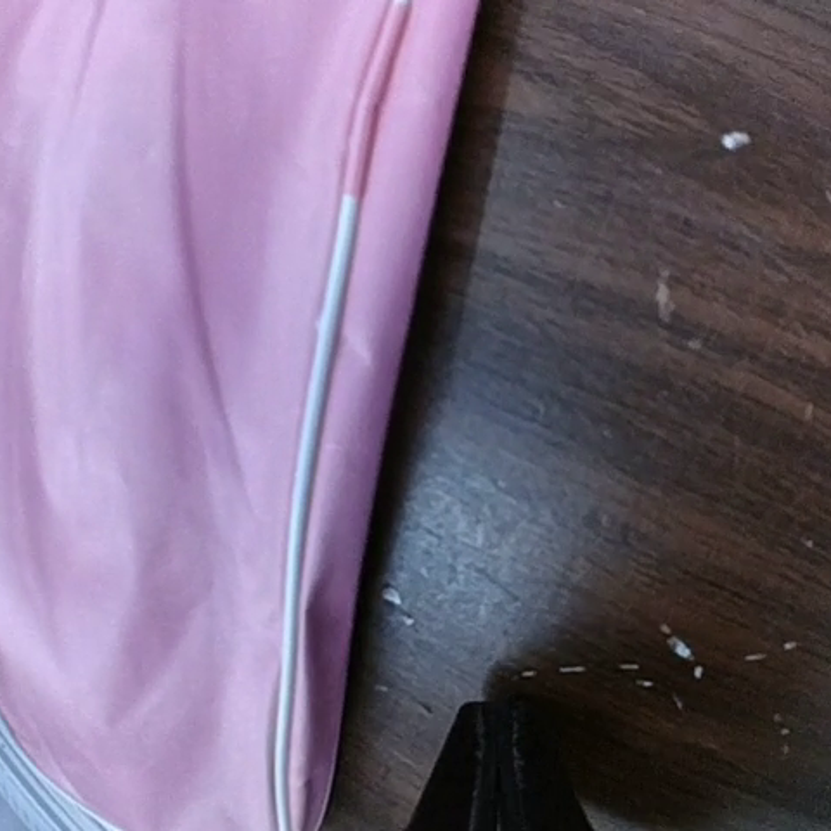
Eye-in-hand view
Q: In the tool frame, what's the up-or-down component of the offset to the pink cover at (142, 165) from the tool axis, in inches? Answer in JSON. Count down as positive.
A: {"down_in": -3.7}
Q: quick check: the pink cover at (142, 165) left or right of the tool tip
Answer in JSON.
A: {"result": "left"}
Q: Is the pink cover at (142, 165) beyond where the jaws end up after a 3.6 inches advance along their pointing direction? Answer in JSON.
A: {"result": false}
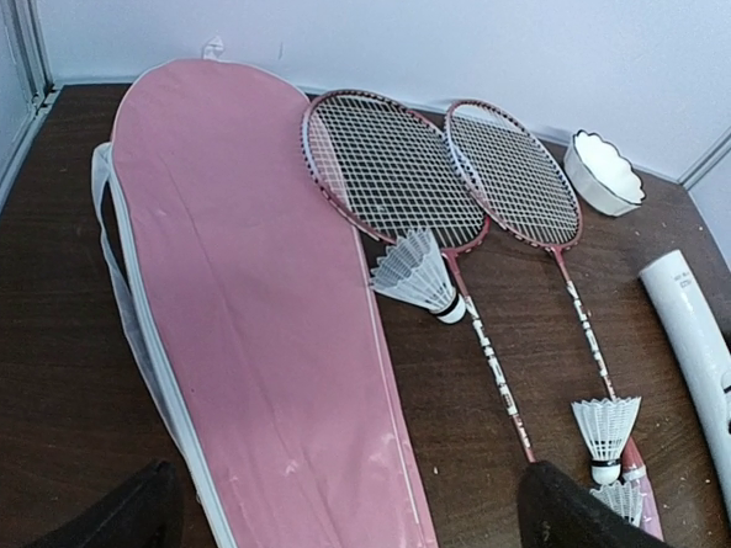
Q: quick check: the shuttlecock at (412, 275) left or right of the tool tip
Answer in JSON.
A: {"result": "right"}
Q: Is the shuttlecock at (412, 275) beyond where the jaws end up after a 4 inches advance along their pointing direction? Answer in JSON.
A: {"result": true}
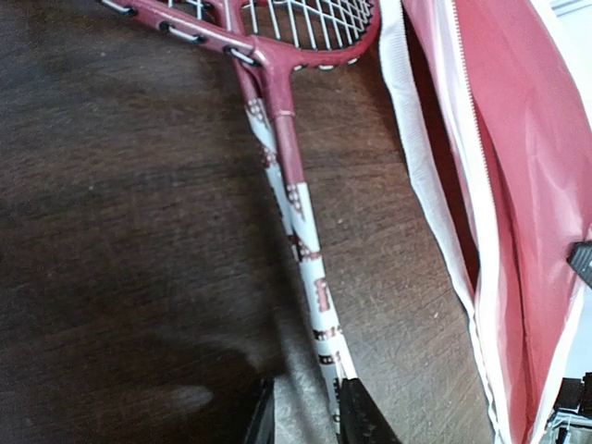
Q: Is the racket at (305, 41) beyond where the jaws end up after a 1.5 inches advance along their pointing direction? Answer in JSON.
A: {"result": true}
